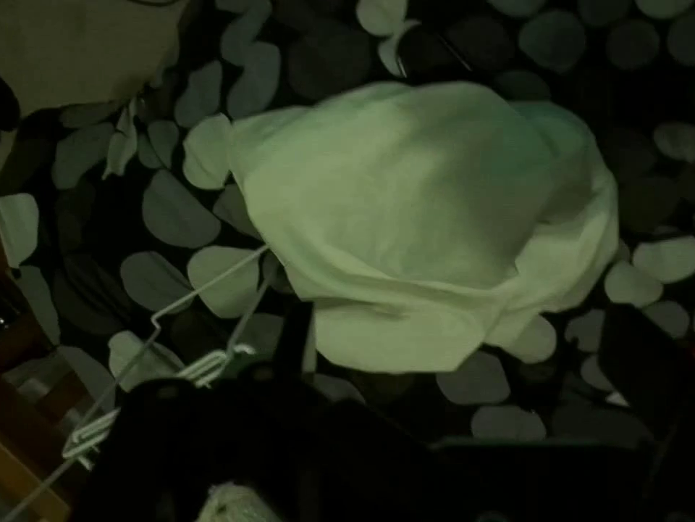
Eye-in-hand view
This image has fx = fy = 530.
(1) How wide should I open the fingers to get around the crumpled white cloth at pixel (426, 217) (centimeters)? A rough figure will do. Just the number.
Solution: 29
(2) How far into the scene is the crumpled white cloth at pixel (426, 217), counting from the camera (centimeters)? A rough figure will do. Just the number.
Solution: 41
